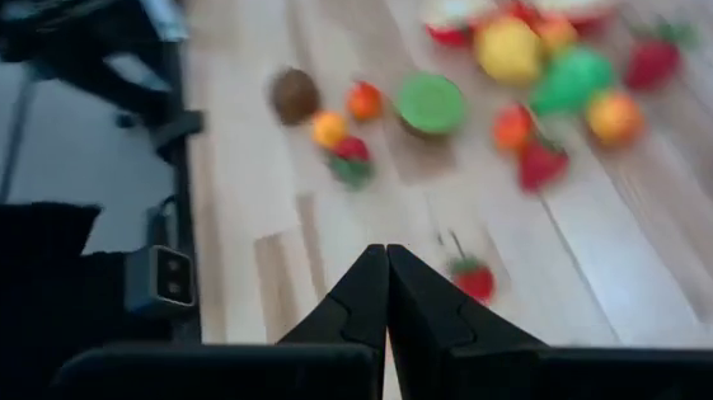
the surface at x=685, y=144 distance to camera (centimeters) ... 27.8
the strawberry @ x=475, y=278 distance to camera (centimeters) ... 26.6
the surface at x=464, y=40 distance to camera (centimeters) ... 34.5
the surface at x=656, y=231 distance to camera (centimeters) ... 26.3
